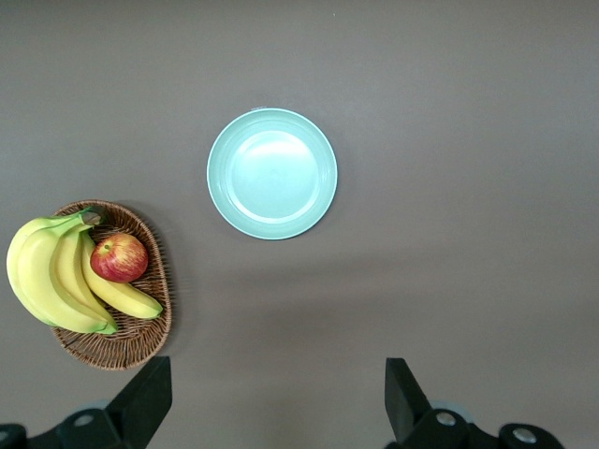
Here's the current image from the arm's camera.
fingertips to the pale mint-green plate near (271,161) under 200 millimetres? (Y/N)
N
